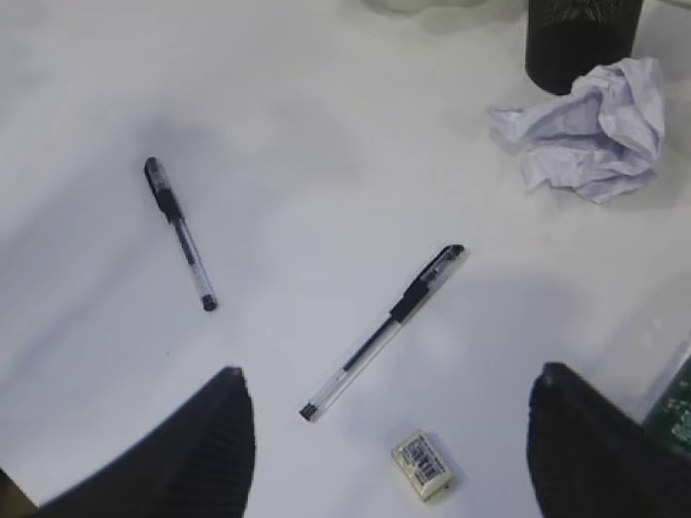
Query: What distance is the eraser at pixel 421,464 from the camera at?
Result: That's 0.334m.
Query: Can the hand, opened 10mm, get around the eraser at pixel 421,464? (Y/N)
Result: N
